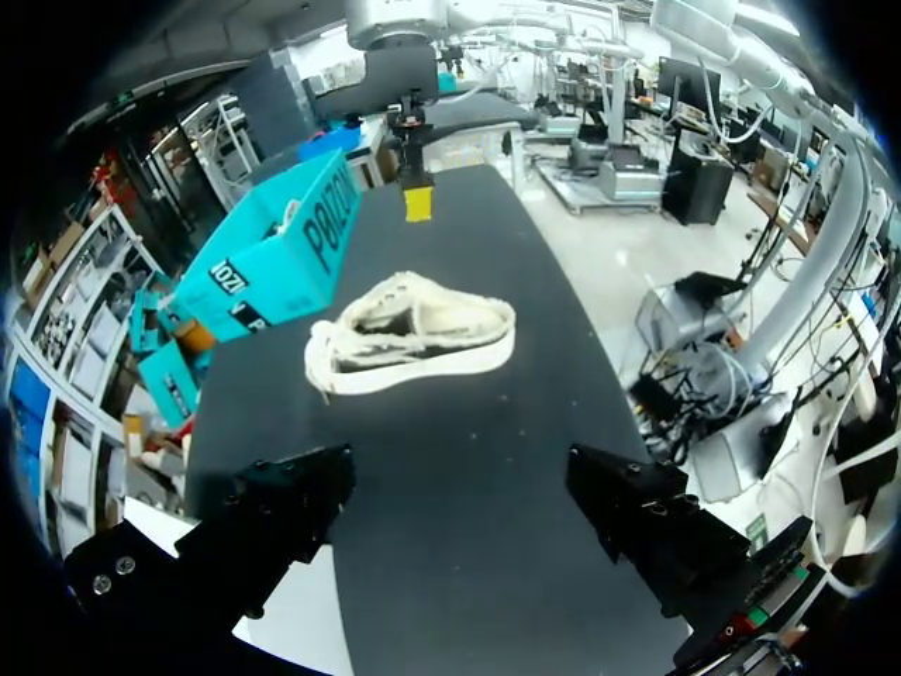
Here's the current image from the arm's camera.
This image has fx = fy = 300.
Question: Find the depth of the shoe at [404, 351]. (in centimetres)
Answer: About 29.0 centimetres

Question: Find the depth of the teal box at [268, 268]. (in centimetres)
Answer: About 36.2 centimetres

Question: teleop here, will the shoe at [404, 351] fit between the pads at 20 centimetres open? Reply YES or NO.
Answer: YES

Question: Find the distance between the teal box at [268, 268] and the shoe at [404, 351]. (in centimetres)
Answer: About 26.7 centimetres

